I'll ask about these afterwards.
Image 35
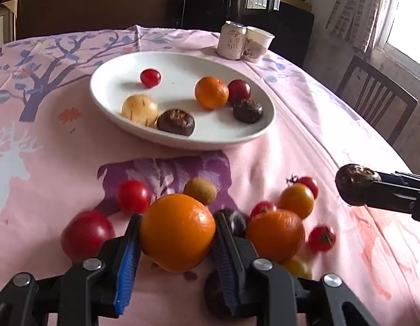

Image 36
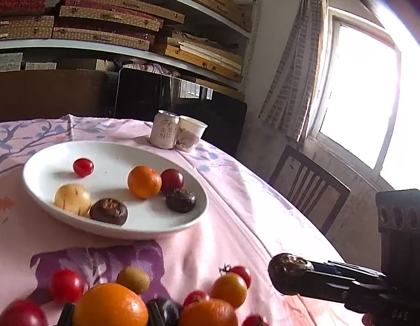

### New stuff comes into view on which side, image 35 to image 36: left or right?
right

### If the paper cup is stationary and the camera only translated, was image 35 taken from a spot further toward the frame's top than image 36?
no

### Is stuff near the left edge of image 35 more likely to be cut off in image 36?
yes

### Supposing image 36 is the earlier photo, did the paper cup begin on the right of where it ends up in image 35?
no

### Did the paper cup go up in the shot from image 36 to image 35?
yes

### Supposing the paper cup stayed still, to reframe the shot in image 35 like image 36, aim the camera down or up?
up

